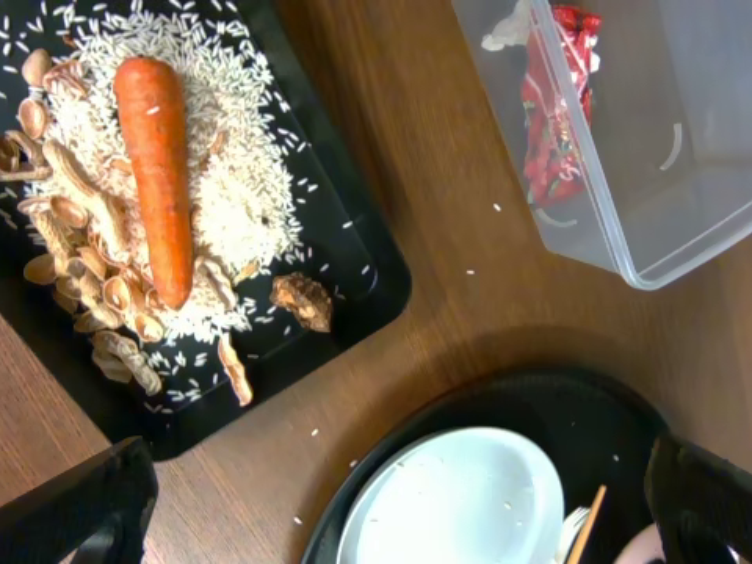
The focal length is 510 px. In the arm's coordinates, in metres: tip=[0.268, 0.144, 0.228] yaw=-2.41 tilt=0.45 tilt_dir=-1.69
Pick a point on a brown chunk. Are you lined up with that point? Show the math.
Brown chunk: at (301, 298)
Spot straight below the gripper: (272, 277)
Error right in the image ≈ 0.015 m
Error up in the image ≈ -0.011 m
Image right, in the arm's axes = (cos(yaw), sin(yaw)) = (cos(-2.41), sin(-2.41)) = (-0.744, -0.668)
Image up, in the arm's axes = (-sin(yaw), cos(yaw)) = (0.668, -0.744)
Move = error right × image right + error up × image up = 0.015 × (-0.744, -0.668) + (-0.011) × (0.668, -0.744) = (-0.019, -0.002) m
New position = tip + move = (0.268, 0.144) + (-0.019, -0.002) = (0.249, 0.142) m
Length of the move = √((-0.019)² + (-0.002)²) = 0.019 m
Lined up (within 0.02 m)? 0.019 < 0.02, so yes
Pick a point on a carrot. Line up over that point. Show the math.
Carrot: at (159, 165)
Spot straight below the gripper: (272, 277)
Error right in the image ≈ -0.058 m
Error up in the image ≈ 0.064 m
Image right, in the arm's axes = (cos(yaw), sin(yaw)) = (cos(-2.41), sin(-2.41)) = (-0.744, -0.668)
Image up, in the arm's axes = (-sin(yaw), cos(yaw)) = (0.668, -0.744)
Move = error right × image right + error up × image up = -0.058 × (-0.744, -0.668) + 0.064 × (0.668, -0.744) = (0.086, -0.009) m
New position = tip + move = (0.268, 0.144) + (0.086, -0.009) = (0.354, 0.135) m
Length of the move = √(0.086² + (-0.009)²) = 0.086 m
Lined up before the move (within 0.02 m)? 0.086 ≥ 0.02, so no
